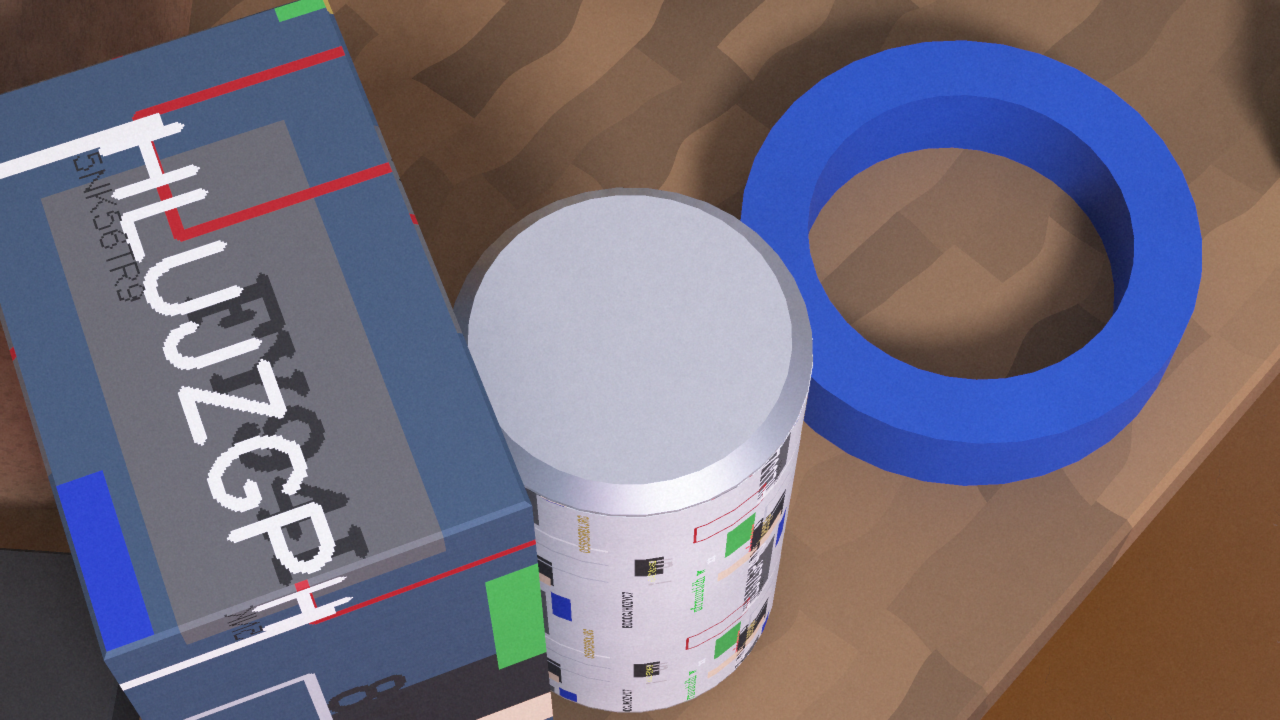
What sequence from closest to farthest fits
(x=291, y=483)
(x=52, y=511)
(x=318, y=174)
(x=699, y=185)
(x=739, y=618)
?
1. (x=291, y=483)
2. (x=318, y=174)
3. (x=739, y=618)
4. (x=52, y=511)
5. (x=699, y=185)

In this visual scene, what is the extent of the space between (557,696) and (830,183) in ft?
0.47

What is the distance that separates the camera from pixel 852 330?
0.51 meters

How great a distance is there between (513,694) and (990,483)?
161 mm

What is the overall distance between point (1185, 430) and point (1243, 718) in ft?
2.37

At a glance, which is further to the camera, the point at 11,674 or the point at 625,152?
the point at 625,152

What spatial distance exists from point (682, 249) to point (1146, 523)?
0.603 feet

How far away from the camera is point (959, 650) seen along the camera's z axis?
504 mm

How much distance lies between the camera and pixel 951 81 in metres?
0.54

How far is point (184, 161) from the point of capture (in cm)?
35.4

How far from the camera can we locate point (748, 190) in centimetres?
52.8

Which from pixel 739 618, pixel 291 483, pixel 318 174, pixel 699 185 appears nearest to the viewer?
pixel 291 483

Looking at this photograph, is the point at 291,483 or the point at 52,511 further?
the point at 52,511

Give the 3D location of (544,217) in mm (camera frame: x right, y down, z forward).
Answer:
(-18, -26, 412)

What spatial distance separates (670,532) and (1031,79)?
19.5cm

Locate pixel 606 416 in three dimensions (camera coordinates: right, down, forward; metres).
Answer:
(-0.006, 0.010, 0.394)

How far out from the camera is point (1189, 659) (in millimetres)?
1217

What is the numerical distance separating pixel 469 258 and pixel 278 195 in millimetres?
197

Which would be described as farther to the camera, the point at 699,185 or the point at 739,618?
the point at 699,185

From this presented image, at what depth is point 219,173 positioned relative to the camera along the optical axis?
0.35 m

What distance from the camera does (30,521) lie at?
51.6cm

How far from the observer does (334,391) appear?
33.6 centimetres

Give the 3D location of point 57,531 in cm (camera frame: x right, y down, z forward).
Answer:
(-13.3, 3.9, 51.5)
